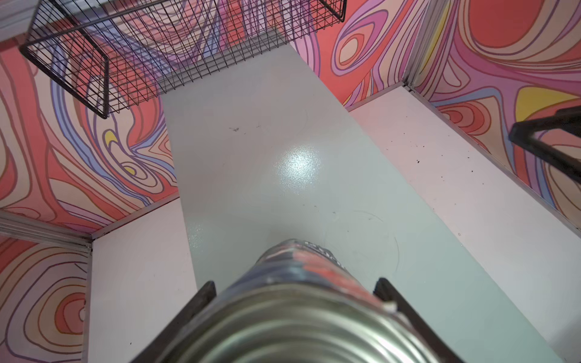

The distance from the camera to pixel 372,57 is 25in.
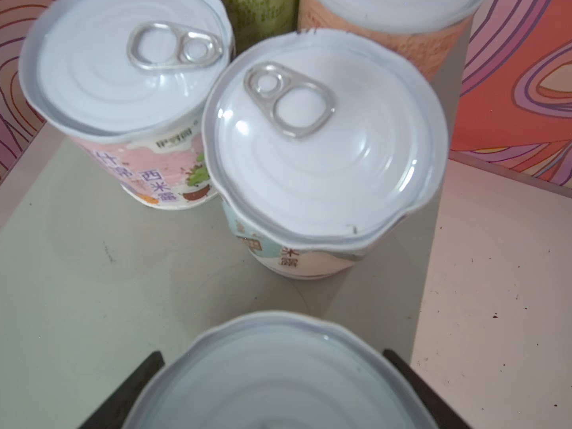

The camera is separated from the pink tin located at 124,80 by 3in.
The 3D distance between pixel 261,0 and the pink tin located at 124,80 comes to 3in.
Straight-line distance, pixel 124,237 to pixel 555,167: 29in.
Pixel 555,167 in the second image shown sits 22in from the camera.
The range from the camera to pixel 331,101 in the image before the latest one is 10in.
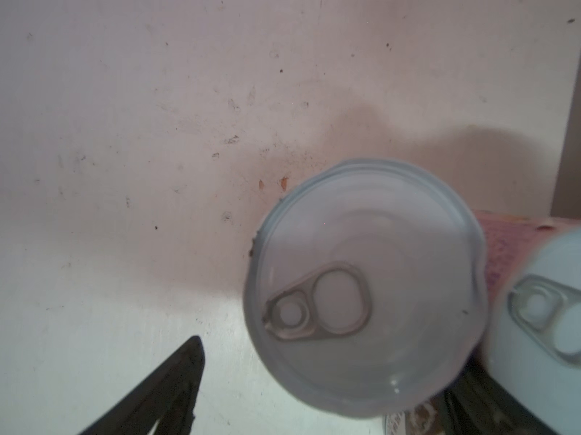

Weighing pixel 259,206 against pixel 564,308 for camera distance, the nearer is pixel 564,308.
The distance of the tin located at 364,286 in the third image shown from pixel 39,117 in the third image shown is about 7in.
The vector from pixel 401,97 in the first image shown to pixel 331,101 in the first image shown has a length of 23in.
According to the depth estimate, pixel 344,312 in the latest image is 3in from the camera.
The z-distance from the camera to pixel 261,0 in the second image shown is 5in.
